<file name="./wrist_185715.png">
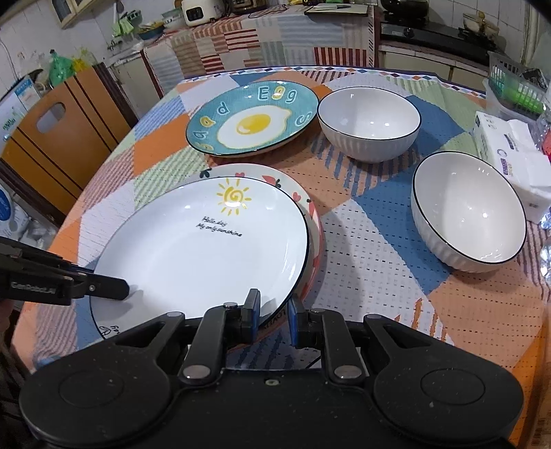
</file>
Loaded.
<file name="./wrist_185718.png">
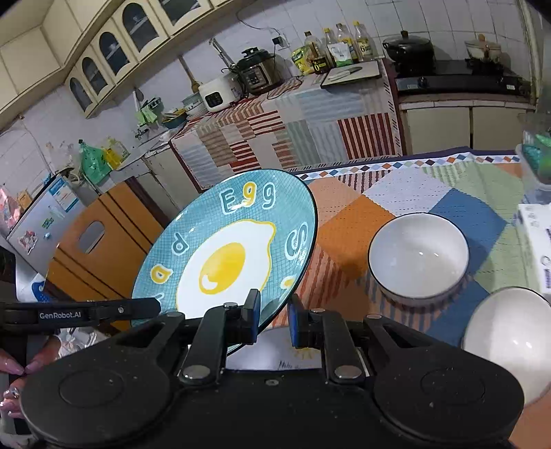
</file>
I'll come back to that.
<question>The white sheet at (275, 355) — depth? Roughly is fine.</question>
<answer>301 millimeters</answer>
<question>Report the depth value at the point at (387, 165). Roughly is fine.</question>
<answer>454 millimeters</answer>
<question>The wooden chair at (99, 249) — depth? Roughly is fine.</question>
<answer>577 millimeters</answer>
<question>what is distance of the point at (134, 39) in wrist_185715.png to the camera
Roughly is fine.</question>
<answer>1408 millimeters</answer>
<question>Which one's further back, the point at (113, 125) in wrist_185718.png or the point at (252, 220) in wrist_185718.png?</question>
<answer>the point at (113, 125) in wrist_185718.png</answer>
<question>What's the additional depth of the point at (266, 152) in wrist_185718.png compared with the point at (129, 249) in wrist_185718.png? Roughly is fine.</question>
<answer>723 millimeters</answer>
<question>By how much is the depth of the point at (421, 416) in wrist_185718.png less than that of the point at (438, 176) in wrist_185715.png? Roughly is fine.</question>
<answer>163 millimeters</answer>
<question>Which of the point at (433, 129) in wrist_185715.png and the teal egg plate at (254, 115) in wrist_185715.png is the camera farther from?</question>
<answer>the teal egg plate at (254, 115) in wrist_185715.png</answer>
